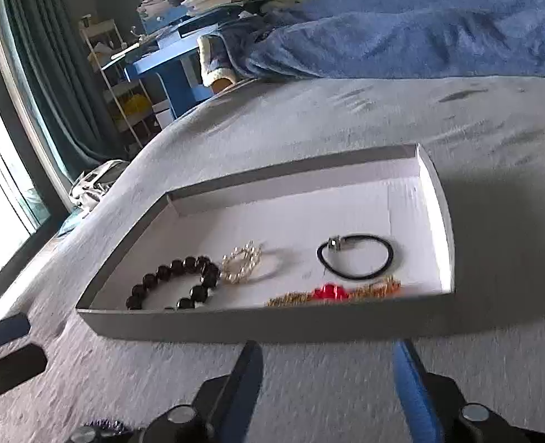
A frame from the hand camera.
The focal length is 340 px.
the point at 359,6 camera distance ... 95.0 cm
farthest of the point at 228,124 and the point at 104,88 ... the point at 104,88
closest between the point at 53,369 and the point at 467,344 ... the point at 467,344
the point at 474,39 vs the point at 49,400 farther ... the point at 474,39
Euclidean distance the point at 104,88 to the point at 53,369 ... 212.5 cm
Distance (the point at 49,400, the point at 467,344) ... 32.9 cm
